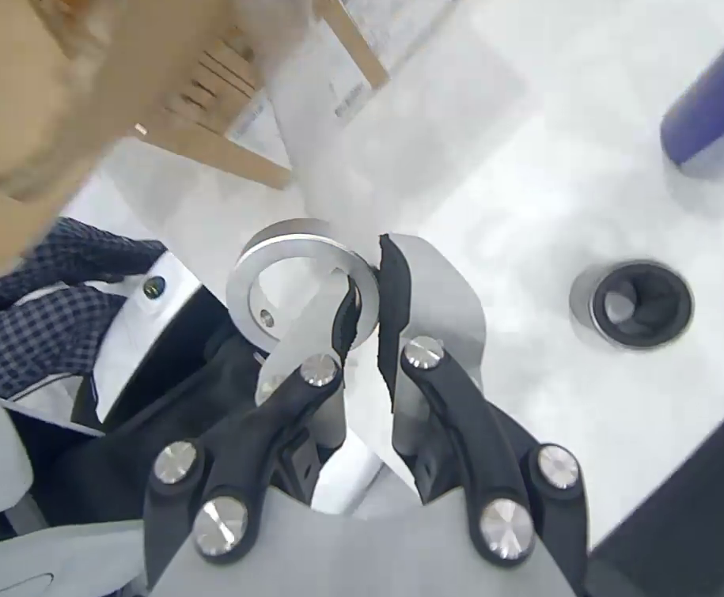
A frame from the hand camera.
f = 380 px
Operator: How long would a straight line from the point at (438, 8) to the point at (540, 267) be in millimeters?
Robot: About 219 millimetres
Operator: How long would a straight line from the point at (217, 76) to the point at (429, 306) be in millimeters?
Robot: About 204 millimetres
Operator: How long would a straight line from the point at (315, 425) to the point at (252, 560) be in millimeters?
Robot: About 32 millimetres
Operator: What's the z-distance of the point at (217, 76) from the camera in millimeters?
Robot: About 211 millimetres
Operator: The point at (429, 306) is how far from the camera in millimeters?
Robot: About 95 millimetres
